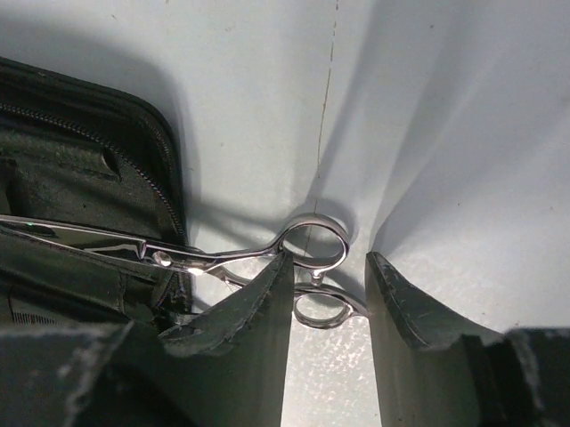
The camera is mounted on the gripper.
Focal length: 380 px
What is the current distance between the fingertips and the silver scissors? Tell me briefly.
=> Something like 9.5 cm.
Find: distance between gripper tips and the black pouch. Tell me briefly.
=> Around 10.9 cm, I'd say.
